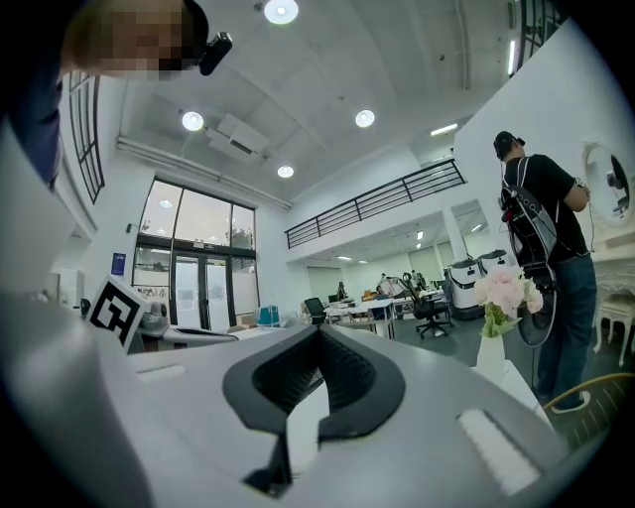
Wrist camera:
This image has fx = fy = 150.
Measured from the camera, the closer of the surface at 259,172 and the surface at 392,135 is the surface at 392,135.
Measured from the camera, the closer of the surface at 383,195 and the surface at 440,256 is the surface at 383,195.
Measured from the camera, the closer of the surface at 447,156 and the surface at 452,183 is the surface at 452,183.
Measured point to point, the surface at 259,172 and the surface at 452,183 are 6.14 m apart.
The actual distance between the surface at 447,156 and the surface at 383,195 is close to 3.60 m.
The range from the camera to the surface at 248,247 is 4.74 m.
